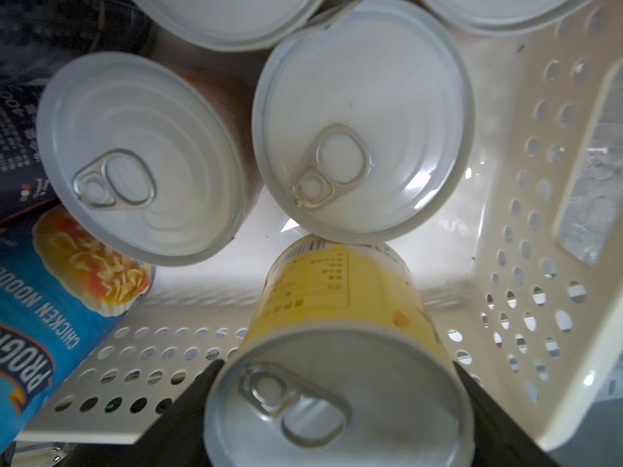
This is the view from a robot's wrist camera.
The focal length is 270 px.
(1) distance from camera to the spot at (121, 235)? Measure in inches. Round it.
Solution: 5 in
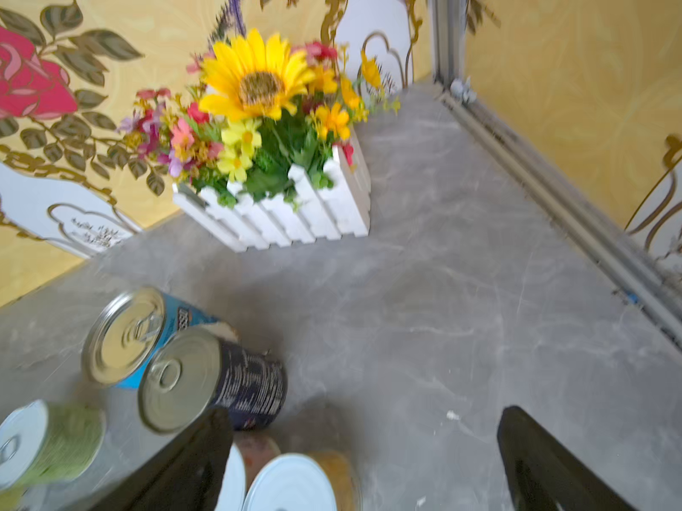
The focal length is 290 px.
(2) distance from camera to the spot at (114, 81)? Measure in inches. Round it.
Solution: 16 in
